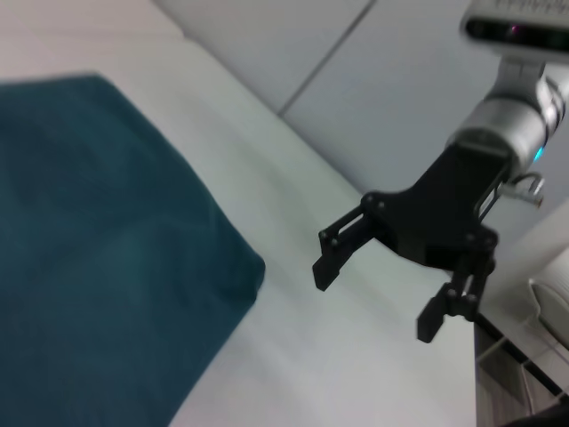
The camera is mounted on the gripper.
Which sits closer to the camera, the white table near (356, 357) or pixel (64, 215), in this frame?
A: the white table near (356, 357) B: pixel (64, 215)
B
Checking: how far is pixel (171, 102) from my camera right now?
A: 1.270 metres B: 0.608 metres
B
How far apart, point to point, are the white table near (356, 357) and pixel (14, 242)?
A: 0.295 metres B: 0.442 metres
A
